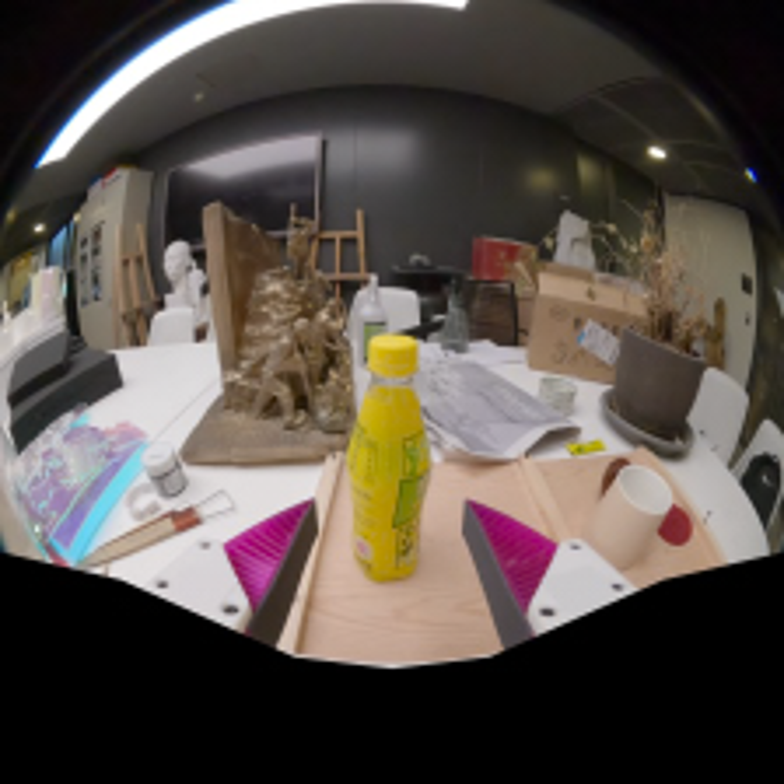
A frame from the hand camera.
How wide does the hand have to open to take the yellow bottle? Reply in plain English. The real-world width of the yellow bottle is close to 55 millimeters.
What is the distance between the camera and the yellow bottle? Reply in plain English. Judging by eye, the yellow bottle is 191 millimeters from the camera.
